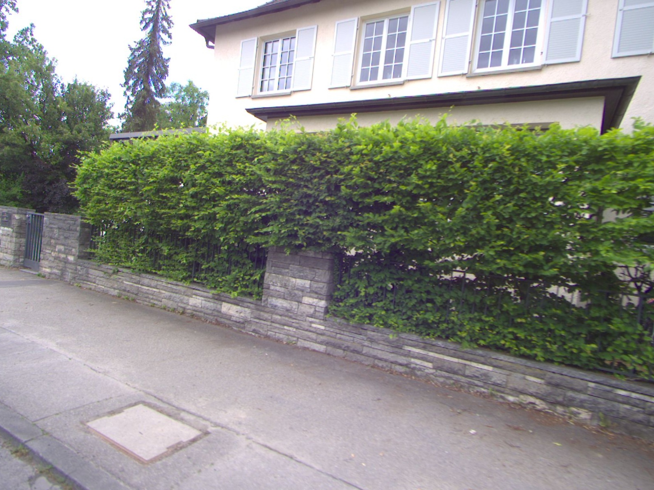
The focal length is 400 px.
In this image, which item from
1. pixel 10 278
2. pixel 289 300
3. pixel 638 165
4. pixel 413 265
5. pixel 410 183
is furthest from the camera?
pixel 10 278

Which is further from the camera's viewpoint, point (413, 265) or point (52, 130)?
point (52, 130)

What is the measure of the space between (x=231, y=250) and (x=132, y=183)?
2309 millimetres

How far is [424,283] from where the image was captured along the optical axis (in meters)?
4.91

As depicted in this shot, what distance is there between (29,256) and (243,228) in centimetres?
714

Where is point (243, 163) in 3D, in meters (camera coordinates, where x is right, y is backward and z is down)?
(-1.19, -5.73, -1.13)

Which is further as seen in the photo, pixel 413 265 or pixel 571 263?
pixel 413 265

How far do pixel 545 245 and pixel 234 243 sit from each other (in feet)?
13.0

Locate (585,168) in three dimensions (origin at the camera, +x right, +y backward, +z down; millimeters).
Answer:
(2738, -4471, -774)

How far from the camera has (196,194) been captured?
6402mm

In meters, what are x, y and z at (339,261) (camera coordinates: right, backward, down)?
(0.16, -5.40, 0.22)

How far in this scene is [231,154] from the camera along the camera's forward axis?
5.76m

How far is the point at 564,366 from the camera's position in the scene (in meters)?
4.16

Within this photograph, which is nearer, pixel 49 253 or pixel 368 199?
pixel 368 199

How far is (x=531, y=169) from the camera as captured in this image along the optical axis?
395 centimetres

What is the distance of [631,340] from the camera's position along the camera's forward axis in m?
3.95

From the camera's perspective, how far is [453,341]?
463 cm

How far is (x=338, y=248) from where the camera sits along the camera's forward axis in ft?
18.0

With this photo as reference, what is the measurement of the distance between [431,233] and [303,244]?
1642 millimetres

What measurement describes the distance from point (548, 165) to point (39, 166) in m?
21.5

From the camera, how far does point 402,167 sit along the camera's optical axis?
4.55 meters

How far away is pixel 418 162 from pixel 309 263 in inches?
75.0

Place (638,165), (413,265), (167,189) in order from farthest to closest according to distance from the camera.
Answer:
(167,189) > (413,265) > (638,165)
